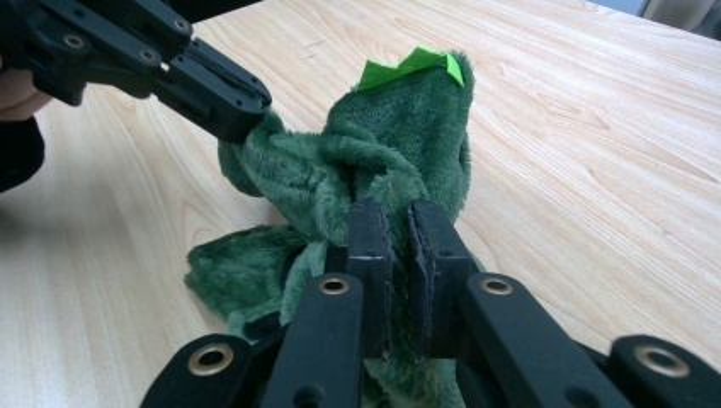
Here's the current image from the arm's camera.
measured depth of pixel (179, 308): 203 mm
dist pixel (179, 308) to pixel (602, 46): 418 mm
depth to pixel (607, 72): 322 mm
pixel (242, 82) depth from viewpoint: 157 mm
